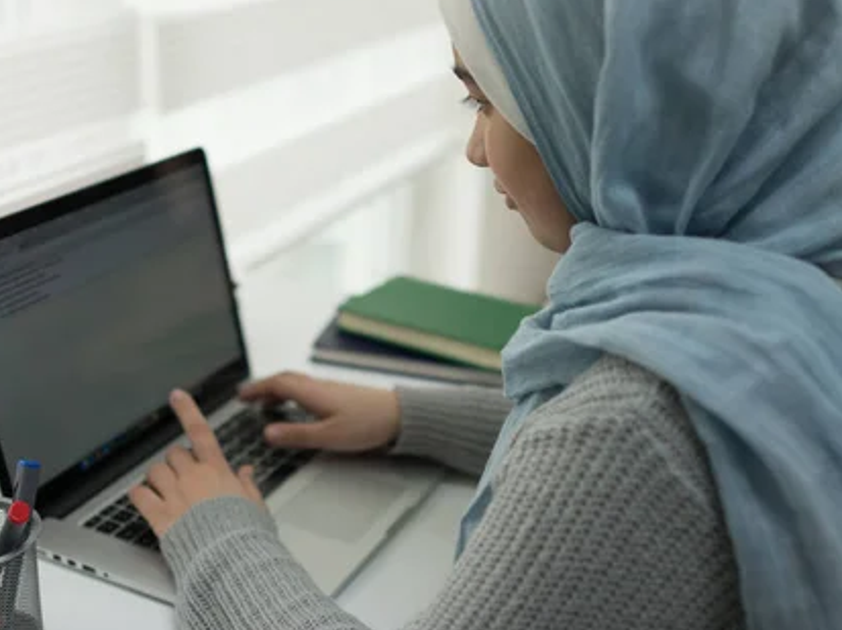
The actual distance between the laptop keyboard at (235, 453) and the laptop at (117, 368) is close to 0.4 ft.
The green book sits 5.2 ft from the camera.
Seen from the camera, the laptop lies at a depth of 4.5 ft.
